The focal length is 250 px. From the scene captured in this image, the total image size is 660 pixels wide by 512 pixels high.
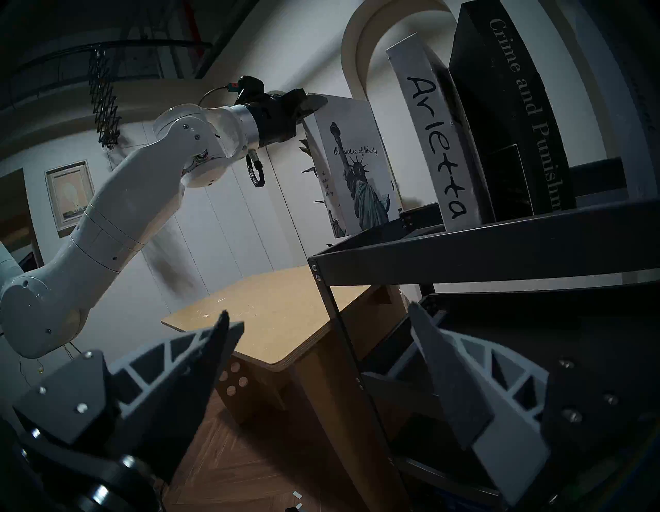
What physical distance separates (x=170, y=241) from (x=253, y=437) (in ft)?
6.024

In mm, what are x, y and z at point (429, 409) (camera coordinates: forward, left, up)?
(385, -170, -251)

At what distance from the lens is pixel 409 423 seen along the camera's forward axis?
1.947 ft

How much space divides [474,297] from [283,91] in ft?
7.231

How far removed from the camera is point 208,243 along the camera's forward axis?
250.5 cm

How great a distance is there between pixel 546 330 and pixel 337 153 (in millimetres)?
546

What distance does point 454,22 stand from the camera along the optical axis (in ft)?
3.980

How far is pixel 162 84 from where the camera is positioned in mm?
2280

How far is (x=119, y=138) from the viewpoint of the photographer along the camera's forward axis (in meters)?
1.998

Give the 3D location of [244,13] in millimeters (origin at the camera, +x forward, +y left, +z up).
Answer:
(1977, 792, 2353)

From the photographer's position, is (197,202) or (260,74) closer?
(260,74)

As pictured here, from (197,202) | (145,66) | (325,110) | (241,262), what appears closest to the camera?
(325,110)

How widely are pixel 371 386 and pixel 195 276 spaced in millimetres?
2330

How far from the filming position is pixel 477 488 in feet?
1.200

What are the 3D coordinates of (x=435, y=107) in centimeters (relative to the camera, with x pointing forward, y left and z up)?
(24.2, -11.3, 15.5)

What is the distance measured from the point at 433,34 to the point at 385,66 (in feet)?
1.276

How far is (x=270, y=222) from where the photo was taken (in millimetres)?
2729

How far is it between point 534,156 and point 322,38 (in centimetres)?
207.0

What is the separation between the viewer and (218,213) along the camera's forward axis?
103.08 inches

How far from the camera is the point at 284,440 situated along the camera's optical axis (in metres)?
1.213

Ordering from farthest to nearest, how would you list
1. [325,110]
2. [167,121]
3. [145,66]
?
[145,66] > [325,110] > [167,121]

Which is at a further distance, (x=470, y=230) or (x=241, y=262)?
(x=241, y=262)

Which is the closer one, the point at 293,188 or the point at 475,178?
the point at 475,178
